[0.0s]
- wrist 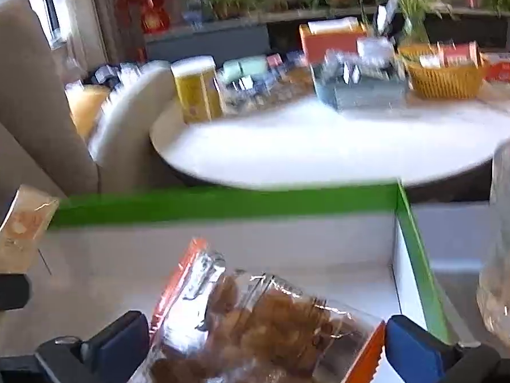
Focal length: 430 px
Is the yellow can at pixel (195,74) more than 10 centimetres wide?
No.
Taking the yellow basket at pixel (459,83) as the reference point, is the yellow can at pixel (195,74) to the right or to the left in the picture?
left
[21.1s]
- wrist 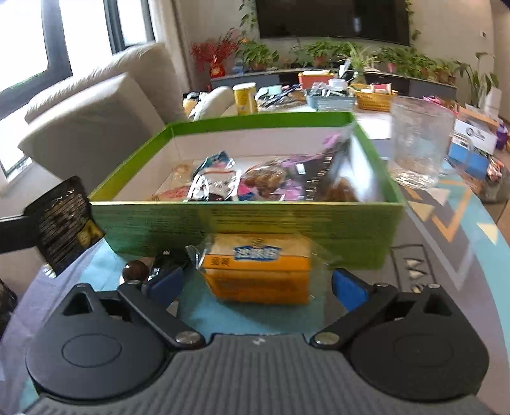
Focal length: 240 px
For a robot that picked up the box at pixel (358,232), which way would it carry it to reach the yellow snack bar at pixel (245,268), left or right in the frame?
left
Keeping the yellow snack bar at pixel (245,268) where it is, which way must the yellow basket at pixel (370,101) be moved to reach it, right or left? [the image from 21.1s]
left
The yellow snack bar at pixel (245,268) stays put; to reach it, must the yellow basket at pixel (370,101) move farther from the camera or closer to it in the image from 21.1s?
closer
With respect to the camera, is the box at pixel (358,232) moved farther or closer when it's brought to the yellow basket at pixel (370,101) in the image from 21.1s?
farther
